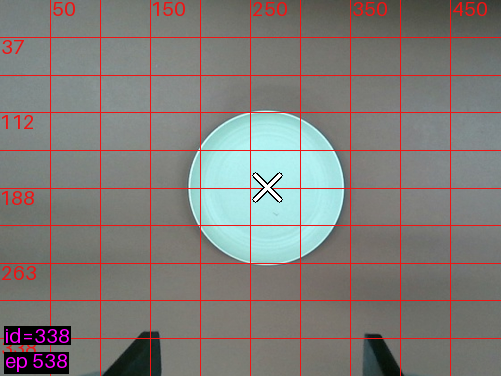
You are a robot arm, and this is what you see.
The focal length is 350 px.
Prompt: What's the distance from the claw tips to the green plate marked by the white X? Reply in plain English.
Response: 36.3 centimeters, roughly.

